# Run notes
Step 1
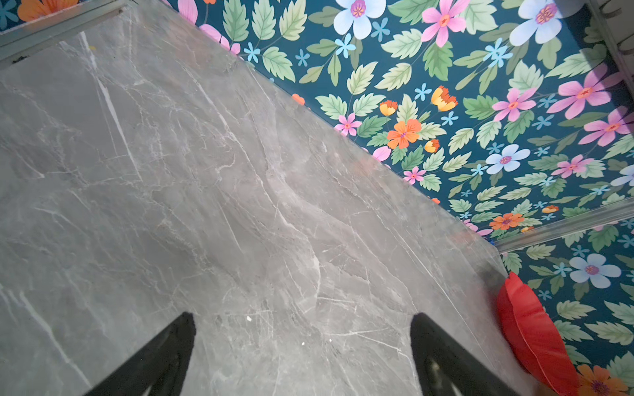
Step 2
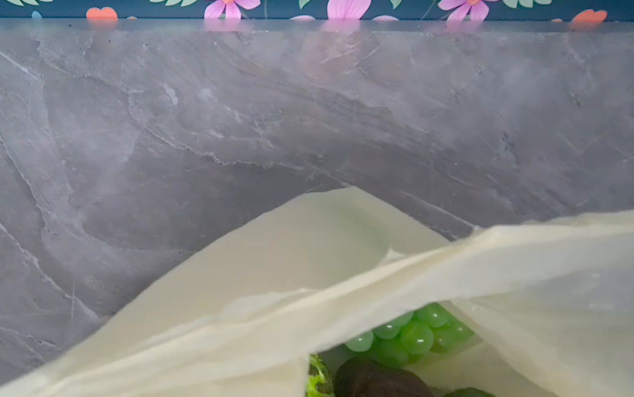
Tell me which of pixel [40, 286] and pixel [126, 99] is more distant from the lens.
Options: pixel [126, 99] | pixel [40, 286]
pixel [126, 99]
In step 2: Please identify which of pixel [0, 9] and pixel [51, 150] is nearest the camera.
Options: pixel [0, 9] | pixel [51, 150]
pixel [51, 150]
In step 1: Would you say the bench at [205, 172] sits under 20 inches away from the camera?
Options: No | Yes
Yes
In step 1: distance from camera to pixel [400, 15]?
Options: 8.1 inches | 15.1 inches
15.1 inches
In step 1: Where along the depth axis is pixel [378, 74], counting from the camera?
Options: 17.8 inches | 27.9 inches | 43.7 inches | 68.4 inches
17.8 inches
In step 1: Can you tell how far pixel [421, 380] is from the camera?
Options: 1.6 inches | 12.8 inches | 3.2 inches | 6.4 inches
3.2 inches
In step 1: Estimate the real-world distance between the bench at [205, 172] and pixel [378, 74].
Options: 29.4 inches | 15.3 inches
15.3 inches
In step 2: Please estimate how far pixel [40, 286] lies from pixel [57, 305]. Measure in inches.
0.8 inches
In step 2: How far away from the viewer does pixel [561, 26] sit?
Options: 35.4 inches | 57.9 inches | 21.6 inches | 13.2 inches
21.6 inches
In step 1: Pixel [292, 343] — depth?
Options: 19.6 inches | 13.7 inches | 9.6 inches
9.6 inches
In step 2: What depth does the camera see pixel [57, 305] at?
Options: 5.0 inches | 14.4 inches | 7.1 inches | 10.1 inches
10.1 inches
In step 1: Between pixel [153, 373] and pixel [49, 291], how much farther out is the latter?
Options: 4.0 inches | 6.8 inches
4.0 inches
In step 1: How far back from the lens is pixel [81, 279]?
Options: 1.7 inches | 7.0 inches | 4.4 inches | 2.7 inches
7.0 inches
